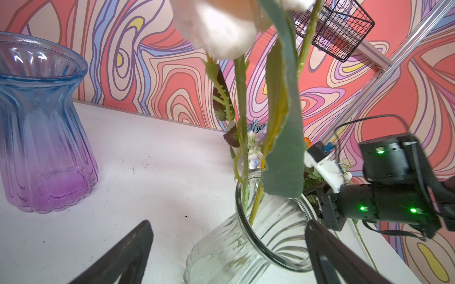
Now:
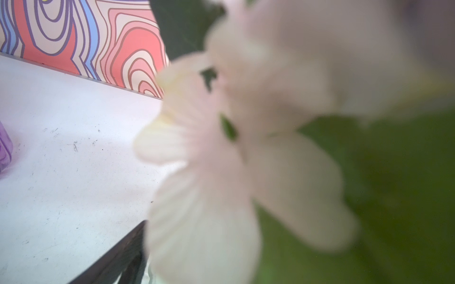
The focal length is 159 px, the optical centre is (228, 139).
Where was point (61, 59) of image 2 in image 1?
[126, 102]
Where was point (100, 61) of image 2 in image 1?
[151, 100]
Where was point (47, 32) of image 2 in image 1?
[118, 86]
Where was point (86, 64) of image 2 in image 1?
[141, 104]
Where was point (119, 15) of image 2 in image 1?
[164, 66]
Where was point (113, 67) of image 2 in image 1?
[160, 104]
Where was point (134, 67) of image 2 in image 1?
[174, 102]
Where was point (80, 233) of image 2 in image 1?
hidden
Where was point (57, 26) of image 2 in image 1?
[124, 81]
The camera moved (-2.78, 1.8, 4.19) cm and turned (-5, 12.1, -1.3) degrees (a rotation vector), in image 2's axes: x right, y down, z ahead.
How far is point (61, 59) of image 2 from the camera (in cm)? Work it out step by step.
Match in image 1: (126, 102)
Lens distortion: small, but non-square pixels can throw off triangulation
Depth: about 37.7 cm
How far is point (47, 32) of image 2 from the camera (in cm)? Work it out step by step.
Match in image 1: (118, 86)
Lens distortion: small, but non-square pixels can throw off triangulation
Depth: about 34.2 cm
